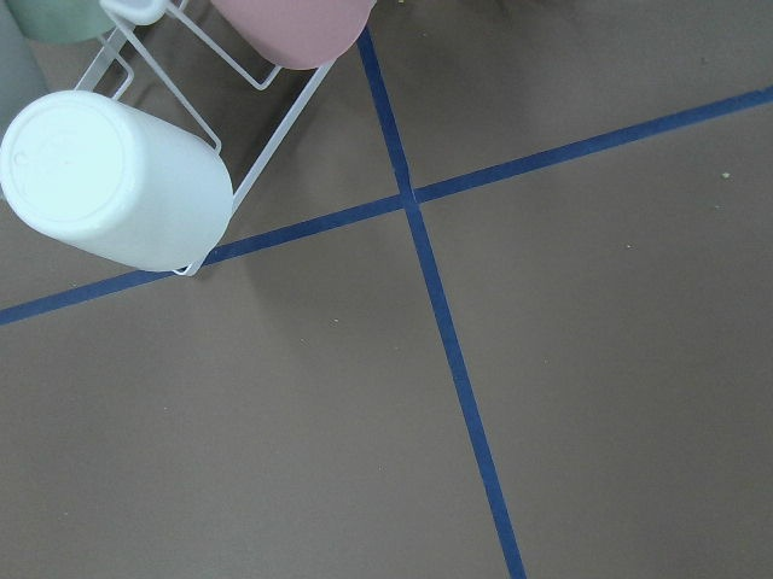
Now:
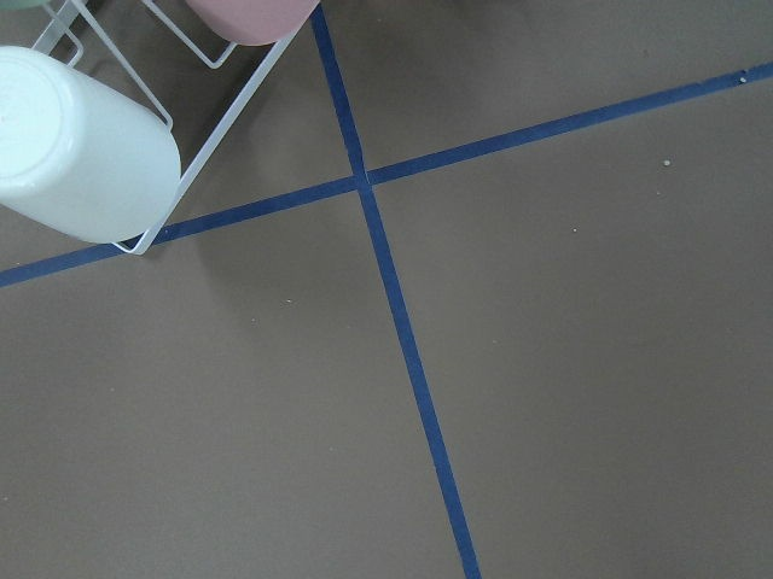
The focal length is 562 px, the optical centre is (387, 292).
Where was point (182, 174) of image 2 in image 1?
[233, 197]
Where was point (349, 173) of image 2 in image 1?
[396, 191]
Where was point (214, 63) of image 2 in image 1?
[261, 84]
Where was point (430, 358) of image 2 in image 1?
[479, 378]
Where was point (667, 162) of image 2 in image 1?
[726, 174]
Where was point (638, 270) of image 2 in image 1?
[695, 287]
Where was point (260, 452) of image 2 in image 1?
[309, 471]
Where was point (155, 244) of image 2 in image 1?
[205, 265]
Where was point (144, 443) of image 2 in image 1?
[196, 460]
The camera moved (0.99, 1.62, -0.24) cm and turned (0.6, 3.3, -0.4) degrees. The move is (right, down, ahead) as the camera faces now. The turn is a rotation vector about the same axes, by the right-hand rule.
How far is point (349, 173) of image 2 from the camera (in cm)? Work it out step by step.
In image 1: (396, 191)
Lens distortion: small
With the camera's turn undone = (396, 191) rotated by (-0.6, -3.3, 0.4) degrees = (364, 197)
Disparity in y = 197 - 173 = 24 px
Pixels from centre = 197 - 292 = -95 px
Depth = (focal length * move down - pixels from centre * move ahead) / disparity = (562 * 1.62 - (-95) * (-0.24)) / 24 = (910.44 - 22.8) / 24 = 887.64 / 24 = 37.0 cm
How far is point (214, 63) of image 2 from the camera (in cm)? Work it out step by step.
In image 1: (261, 84)
Lens distortion: small
With the camera's turn undone = (261, 84) rotated by (-0.6, -3.3, 0.4) degrees = (229, 87)
Disparity in y = 87 - 63 = 24 px
Pixels from centre = 87 - 292 = -205 px
Depth = (focal length * move down - pixels from centre * move ahead) / disparity = (562 * 1.62 - (-205) * (-0.24)) / 24 = (910.44 - 49.2) / 24 = 861.24 / 24 = 35.9 cm
